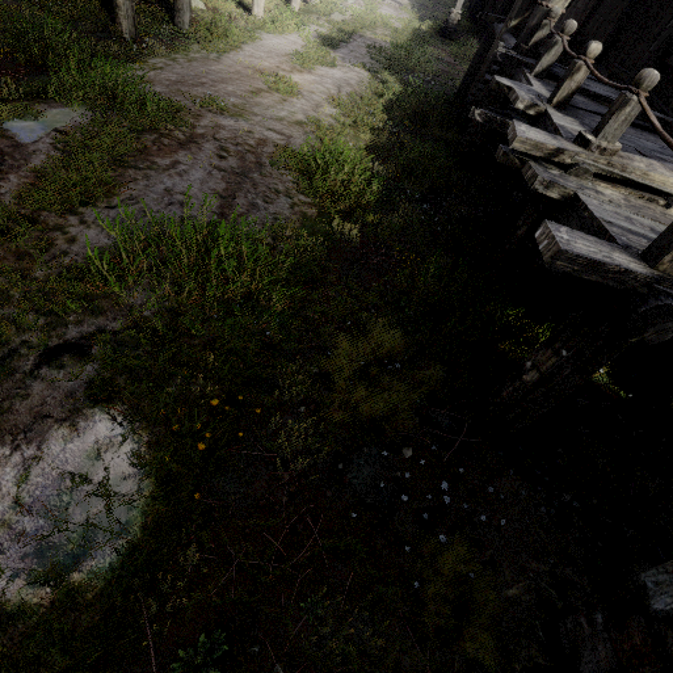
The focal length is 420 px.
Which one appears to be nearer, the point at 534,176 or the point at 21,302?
the point at 21,302

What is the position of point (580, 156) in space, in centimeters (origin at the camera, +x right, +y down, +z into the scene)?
(243, -180, 413)

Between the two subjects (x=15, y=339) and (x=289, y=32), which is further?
(x=289, y=32)

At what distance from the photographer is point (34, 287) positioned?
341 centimetres

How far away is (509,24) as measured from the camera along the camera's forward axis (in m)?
9.08

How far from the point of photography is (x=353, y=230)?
17.6 feet

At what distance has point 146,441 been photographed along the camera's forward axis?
9.40 ft

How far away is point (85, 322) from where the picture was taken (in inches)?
130

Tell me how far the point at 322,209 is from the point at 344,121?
357cm

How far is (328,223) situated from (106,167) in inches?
108

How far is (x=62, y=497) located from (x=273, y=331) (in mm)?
1998

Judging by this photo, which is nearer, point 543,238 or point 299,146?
point 543,238

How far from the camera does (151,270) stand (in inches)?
152

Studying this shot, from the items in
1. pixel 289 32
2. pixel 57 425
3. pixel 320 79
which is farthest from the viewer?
pixel 289 32

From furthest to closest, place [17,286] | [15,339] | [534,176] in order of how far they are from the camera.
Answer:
[534,176] > [17,286] > [15,339]

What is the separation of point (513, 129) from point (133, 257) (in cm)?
405

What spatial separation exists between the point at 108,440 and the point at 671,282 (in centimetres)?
368

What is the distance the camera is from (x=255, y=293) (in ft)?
13.3

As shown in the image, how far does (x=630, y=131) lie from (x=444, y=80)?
11460mm

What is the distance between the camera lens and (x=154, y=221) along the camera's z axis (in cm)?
402

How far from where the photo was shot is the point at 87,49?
7217 millimetres

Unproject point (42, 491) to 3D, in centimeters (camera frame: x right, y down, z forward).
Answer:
(-171, 89, 246)

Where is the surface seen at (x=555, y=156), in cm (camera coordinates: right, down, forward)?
(220, -182, 417)
